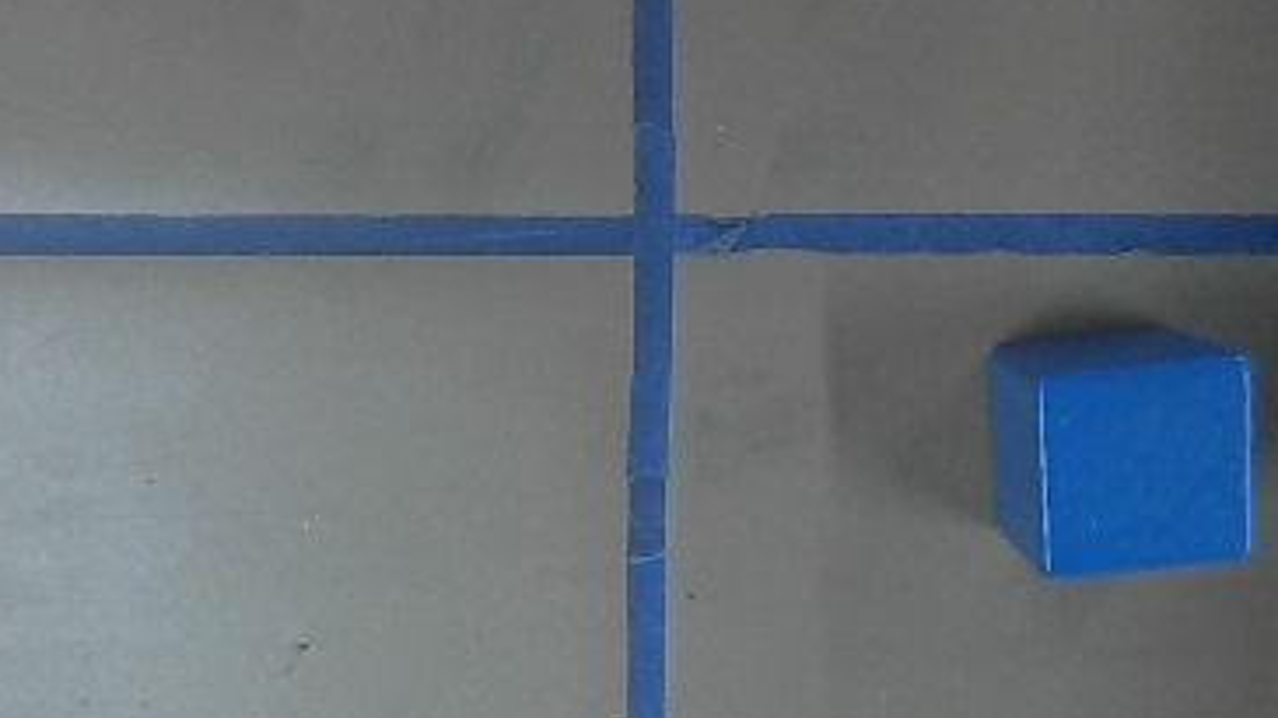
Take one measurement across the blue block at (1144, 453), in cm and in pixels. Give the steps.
True size ≈ 5.9 cm
Edges: (996, 453), (1251, 453)
Size in pixels = 1251 − 996 = 255 px
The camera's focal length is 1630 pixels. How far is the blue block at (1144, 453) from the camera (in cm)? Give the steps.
Distance from the camera = focal length × true size ÷ size in pixels = 1630 × 5.9 ÷ 255 = 37.7 cm
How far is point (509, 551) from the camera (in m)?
0.435
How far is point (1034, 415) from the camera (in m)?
0.376
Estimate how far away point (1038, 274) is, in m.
0.413
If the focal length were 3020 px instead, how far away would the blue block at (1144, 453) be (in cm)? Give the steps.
Distance from the camera = focal length × true size ÷ size in pixels = 3020 × 5.9 ÷ 255 = 69.9 cm
